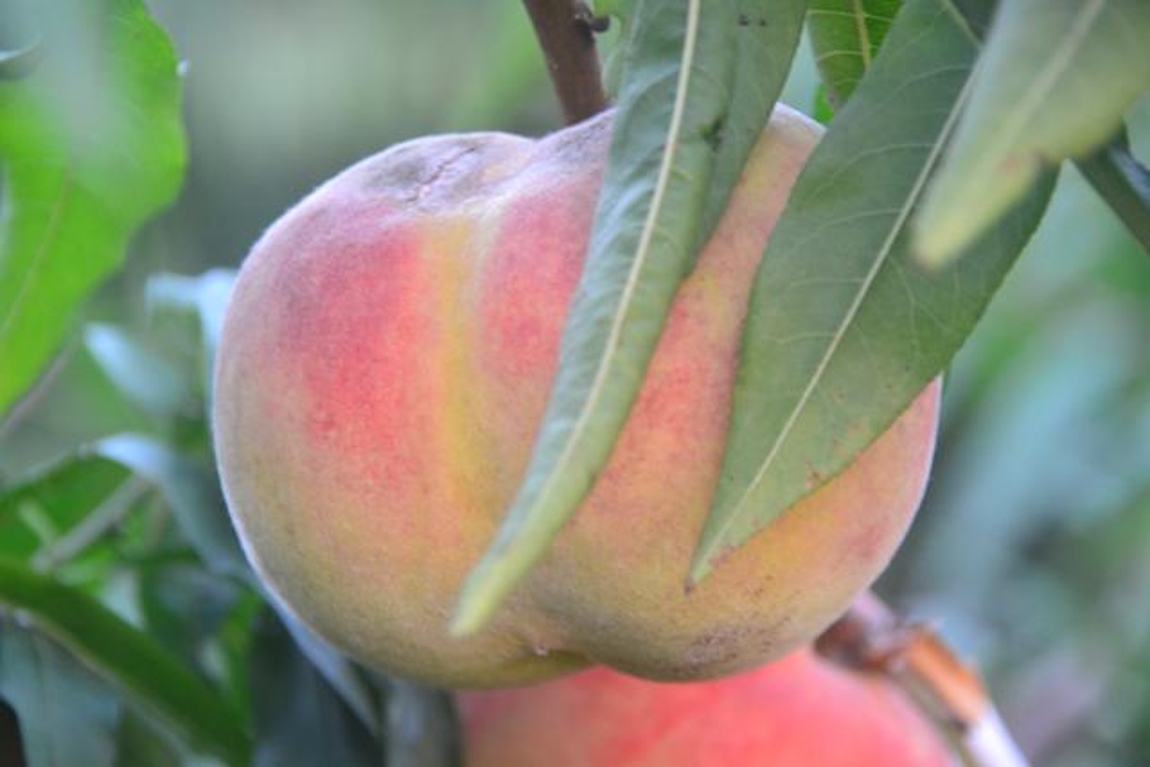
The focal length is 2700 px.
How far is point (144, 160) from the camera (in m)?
0.354
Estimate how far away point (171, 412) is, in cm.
45.1
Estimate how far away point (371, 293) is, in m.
0.311
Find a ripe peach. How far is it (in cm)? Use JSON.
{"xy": [457, 414], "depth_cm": 30.7}
